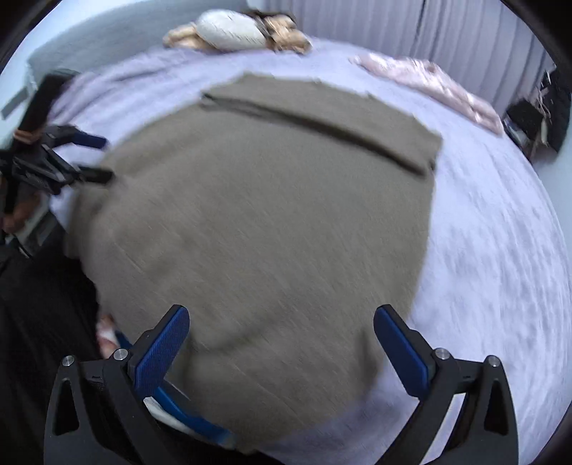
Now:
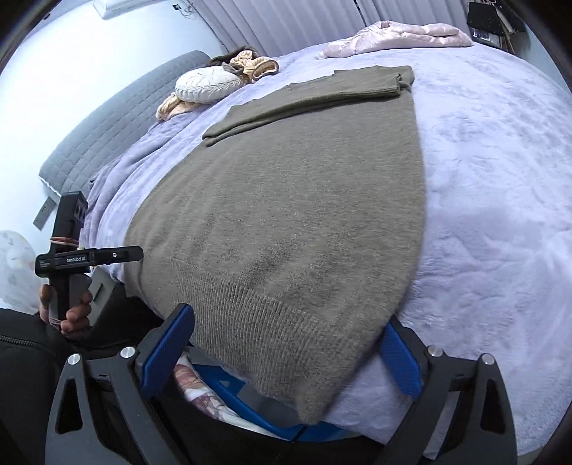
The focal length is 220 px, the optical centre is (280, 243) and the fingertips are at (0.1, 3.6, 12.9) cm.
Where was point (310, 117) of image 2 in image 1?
[326, 148]
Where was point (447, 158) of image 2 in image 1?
[438, 291]
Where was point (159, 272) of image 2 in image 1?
[107, 259]
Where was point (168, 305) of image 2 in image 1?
[114, 301]
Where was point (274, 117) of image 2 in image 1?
[288, 119]
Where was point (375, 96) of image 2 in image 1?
[402, 161]
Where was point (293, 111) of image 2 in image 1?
[310, 124]
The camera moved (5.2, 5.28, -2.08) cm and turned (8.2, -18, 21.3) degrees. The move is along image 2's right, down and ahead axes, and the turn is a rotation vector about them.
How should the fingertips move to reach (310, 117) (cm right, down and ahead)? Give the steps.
In image 1: (326, 148)
Lens distortion: large, but it mostly cancels out here
With the camera's turn undone = (326, 148) rotated by (-8.2, 18, -21.3) degrees = (364, 153)
Parallax in x = 364 - 310 = 54 px
Pixels from centre = 364 - 280 = 84 px
Depth = (focal length × move right - pixels from centre × move ahead) / parallax = (220 × 5.2 - 84 × (-2.08)) / 54 = (1144 - (-174.72)) / 54 = 1318.72 / 54 = 24.4 cm
Right of the camera ≈ 3.8 cm
Down from the camera ≈ -15.9 cm
Offset = (right, down, depth) - fingertips = (3.8, -15.9, 24.4) - (0.1, 3.6, 12.9) = (3.7, -19.5, 11.5) cm
Would closing now pinch that exact spot? no
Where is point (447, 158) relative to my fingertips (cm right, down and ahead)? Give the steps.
In image 1: (438, 291)
Lens distortion: large, but it mostly cancels out here
With the camera's turn undone = (438, 291) rotated by (-8.2, 18, -21.3) degrees = (604, 246)
Parallax in x = 604 - 447 = 157 px
Pixels from centre = 604 - 280 = 324 px
Depth = (focal length × move right - pixels from centre × move ahead) / parallax = (220 × 5.2 - 324 × (-2.08)) / 157 = (1144 - (-673.92)) / 157 = 1817.92 / 157 = 11.6 cm
Right of the camera ≈ 12.1 cm
Down from the camera ≈ -6.2 cm
Offset = (right, down, depth) - fingertips = (12.1, -6.2, 11.6) - (0.1, 3.6, 12.9) = (12.0, -9.8, -1.3) cm
Would closing now pinch that exact spot? no
